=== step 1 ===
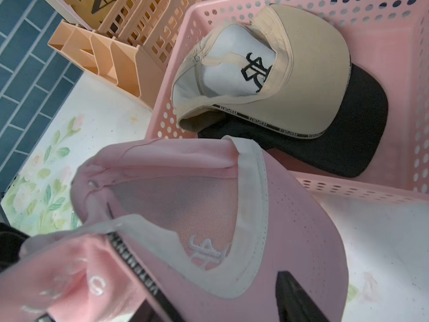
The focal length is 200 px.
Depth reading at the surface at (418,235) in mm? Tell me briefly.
Somewhere near 205 millimeters.
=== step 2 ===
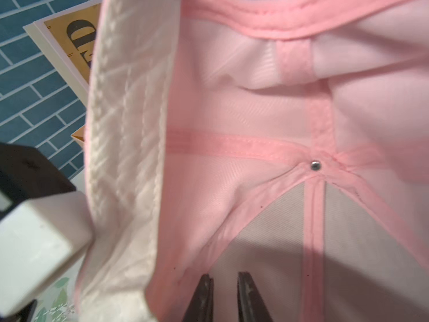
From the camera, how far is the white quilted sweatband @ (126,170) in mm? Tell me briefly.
Looks like 79 millimeters.
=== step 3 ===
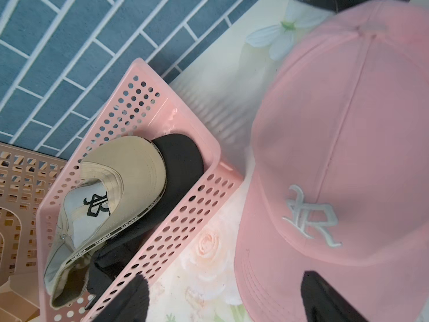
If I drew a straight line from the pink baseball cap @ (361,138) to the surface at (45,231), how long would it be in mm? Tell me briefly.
About 481 millimeters apart.
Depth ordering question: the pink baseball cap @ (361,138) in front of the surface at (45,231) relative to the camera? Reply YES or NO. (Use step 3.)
YES
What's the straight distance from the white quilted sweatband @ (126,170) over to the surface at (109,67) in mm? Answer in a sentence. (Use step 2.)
I get 34 millimeters.
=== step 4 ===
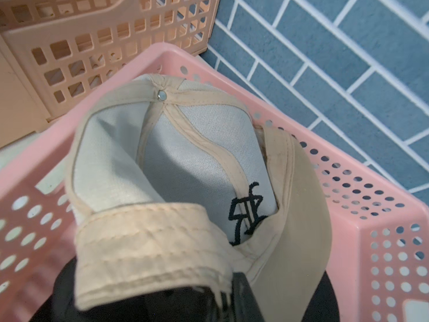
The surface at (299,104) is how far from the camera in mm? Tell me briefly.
Depth: 309 millimeters.
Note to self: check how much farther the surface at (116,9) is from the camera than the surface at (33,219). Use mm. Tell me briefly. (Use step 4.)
Estimated 61 millimeters.
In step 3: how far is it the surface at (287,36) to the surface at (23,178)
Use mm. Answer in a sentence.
It comes to 587 millimeters.
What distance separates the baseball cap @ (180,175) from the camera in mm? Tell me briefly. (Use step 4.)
154 millimeters from the camera.
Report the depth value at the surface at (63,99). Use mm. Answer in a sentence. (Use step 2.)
It's 587 millimeters away.
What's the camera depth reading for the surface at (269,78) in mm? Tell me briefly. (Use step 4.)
Close to 321 millimeters.
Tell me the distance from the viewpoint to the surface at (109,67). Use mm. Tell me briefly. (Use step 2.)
Maybe 65 millimeters.
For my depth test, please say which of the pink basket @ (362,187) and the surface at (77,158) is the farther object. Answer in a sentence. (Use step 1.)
The surface at (77,158) sits farther back.
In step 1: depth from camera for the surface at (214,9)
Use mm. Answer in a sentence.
It's roughly 333 millimeters from the lens.
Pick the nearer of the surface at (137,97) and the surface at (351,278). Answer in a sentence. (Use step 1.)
The surface at (351,278) is the nearer one.
